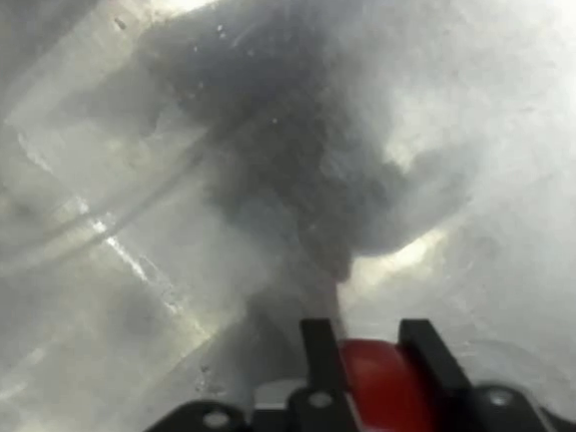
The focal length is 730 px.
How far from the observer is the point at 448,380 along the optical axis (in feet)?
0.457

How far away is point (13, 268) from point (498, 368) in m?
0.152

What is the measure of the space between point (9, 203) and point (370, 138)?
10.6 centimetres

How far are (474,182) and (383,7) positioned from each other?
5.5 centimetres

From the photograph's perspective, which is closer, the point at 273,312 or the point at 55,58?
the point at 55,58

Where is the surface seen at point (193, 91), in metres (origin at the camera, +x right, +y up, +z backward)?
(-0.027, 0.035, -0.206)

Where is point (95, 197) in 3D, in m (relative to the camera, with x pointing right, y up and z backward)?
(-0.056, 0.005, -0.211)

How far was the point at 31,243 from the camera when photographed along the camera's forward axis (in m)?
0.213

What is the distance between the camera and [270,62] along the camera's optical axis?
0.205 m

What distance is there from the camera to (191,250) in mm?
216

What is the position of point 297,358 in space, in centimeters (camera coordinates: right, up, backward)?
(0.3, -4.5, -22.6)

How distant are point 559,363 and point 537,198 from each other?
5.4 centimetres

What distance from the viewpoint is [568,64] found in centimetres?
20.9

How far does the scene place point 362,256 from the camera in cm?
21.9

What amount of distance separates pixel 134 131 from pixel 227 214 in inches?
1.39

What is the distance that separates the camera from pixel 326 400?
0.410ft

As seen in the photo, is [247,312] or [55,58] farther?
[247,312]

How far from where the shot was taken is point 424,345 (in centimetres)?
15.4

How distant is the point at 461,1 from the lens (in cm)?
20.4

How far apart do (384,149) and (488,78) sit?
0.109ft

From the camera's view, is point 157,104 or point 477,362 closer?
point 157,104
